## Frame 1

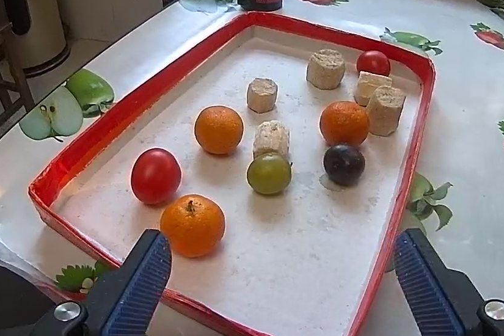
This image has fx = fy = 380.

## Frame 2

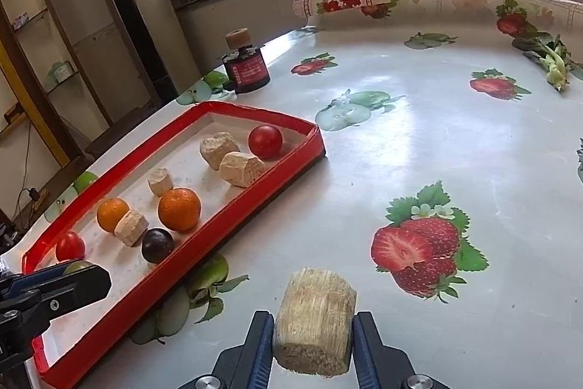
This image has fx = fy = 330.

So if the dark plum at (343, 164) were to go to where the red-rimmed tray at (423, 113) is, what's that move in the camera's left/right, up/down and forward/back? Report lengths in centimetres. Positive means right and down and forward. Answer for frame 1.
[+7, -4, +5]

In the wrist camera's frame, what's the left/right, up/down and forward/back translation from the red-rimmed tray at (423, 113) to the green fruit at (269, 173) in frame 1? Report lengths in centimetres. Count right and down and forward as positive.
[-12, +4, -6]

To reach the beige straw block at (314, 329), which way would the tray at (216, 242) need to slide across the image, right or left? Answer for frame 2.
right

